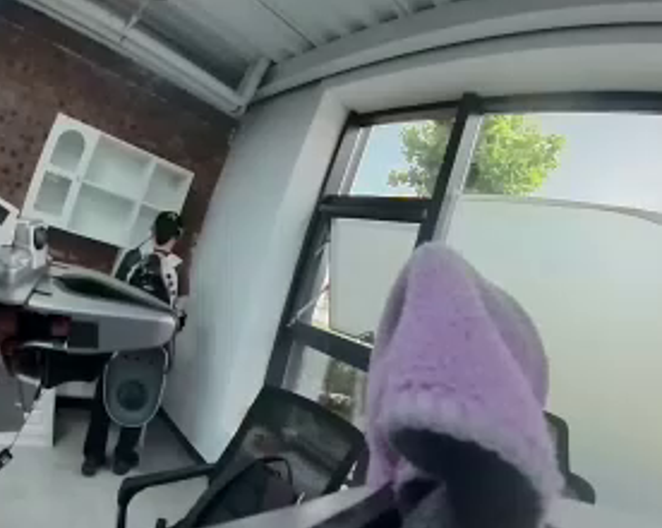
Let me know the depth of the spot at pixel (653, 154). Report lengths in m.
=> 1.1 m.
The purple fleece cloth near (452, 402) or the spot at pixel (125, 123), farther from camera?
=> The spot at pixel (125, 123).
